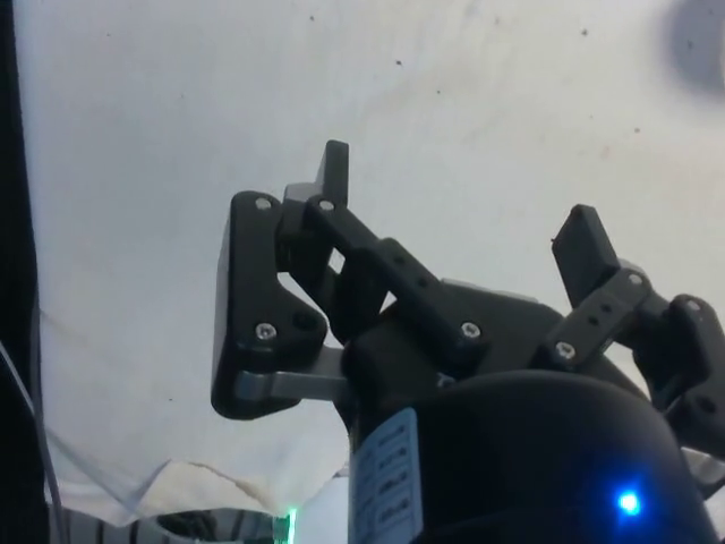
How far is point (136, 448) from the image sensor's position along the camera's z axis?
0.739m

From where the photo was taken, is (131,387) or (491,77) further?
(131,387)

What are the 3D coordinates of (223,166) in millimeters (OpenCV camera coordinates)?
(-104, -87, 507)

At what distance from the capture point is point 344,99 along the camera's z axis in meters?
0.471

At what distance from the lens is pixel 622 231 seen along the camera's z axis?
21.46 inches

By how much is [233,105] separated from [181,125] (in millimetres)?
41

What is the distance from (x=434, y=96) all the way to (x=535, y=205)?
12.2cm

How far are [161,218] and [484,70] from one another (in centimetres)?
26.6

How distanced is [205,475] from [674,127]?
22.66 inches

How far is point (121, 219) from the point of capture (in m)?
0.539

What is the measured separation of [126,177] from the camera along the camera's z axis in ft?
1.685

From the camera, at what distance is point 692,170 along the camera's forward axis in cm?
50.8

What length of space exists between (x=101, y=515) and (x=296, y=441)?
0.907ft

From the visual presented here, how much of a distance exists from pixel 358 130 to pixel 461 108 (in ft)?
0.240

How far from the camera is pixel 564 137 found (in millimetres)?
490

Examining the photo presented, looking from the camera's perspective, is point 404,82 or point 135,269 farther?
point 135,269

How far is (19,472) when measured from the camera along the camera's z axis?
2.528 ft

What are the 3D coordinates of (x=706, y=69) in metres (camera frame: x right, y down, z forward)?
(0.225, -0.141, 0.457)

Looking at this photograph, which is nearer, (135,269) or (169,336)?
(135,269)

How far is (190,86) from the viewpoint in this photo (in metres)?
0.466

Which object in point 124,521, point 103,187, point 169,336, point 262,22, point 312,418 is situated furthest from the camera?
point 124,521

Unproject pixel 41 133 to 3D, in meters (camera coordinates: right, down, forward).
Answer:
(-0.228, -0.106, 0.490)

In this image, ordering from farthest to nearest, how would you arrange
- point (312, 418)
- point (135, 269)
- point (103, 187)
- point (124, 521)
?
point (124, 521)
point (312, 418)
point (135, 269)
point (103, 187)
